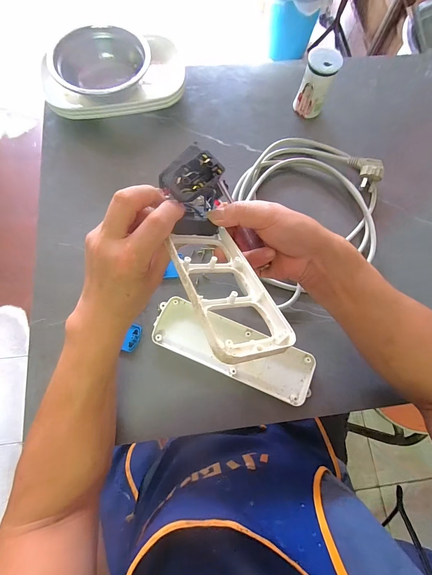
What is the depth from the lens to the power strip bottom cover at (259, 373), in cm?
35.1
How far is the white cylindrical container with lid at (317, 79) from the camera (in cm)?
43.1
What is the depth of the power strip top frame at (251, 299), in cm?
22.8
